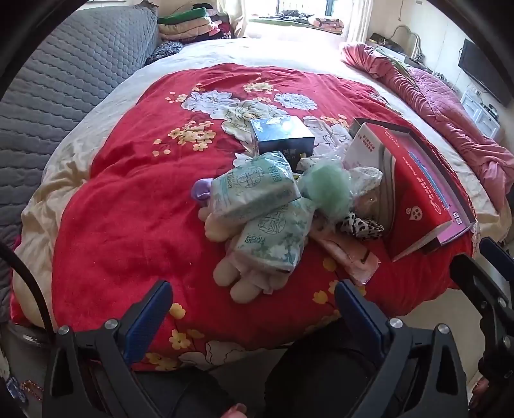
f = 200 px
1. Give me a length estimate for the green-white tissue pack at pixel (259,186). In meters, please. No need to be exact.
0.08
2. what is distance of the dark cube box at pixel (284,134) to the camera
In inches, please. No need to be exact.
9
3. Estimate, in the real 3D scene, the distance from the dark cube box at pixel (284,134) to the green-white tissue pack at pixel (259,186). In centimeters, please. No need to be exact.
11
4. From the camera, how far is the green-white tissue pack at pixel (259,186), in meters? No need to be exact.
0.16
